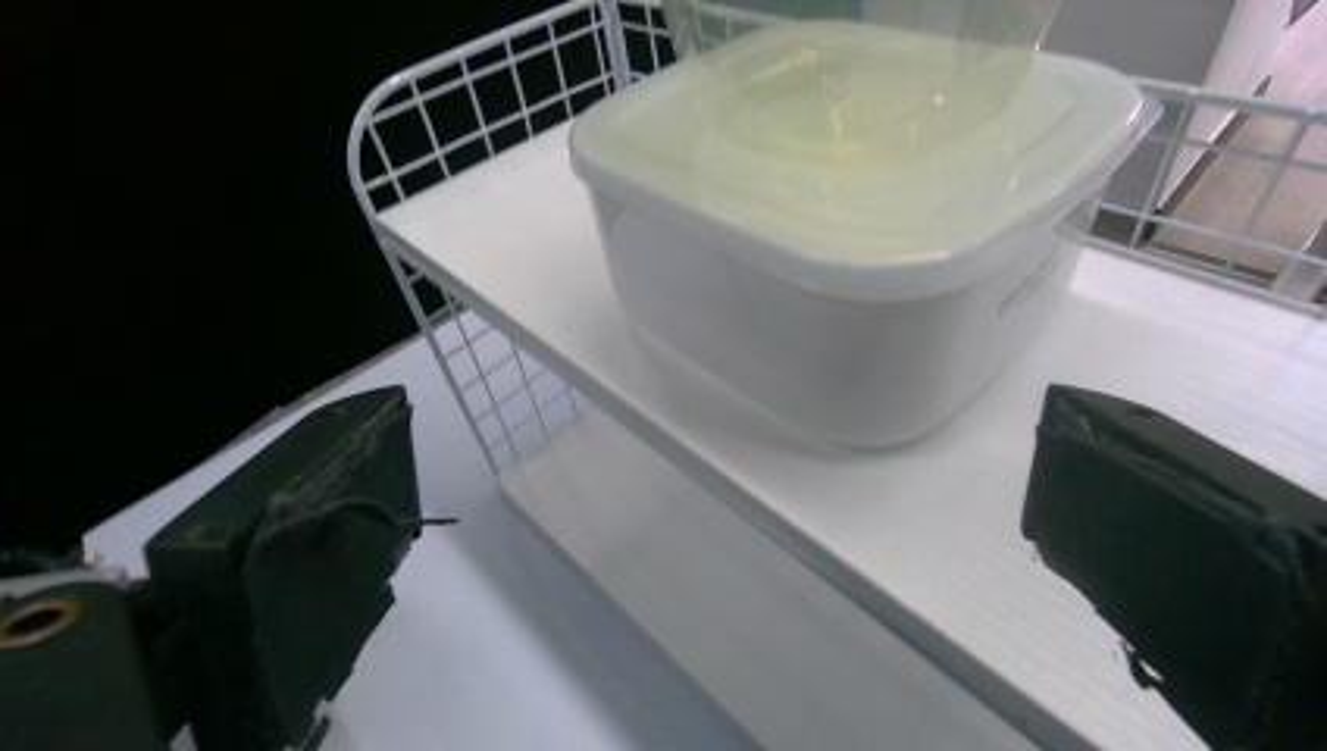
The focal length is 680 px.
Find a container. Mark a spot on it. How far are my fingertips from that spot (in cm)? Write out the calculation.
Where the fingertips would meet: pixel (716, 414), depth ≈ 11.2 cm
Container: pixel (849, 280), depth ≈ 13.0 cm
Ahead = object depth − fingertip depth = 13.0 − 11.2 = 1.8 cm
Right of the fingertips ≈ 2.7 cm
Down from the fingertips ≈ -2.5 cm
Straight-line distance = √(ahead² + right² + down²) = √(1.8² + 2.7² + (-2.5)²) = 4.1 cm
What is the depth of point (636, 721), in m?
0.328
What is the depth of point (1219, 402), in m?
0.172
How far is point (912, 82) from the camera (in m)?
0.151
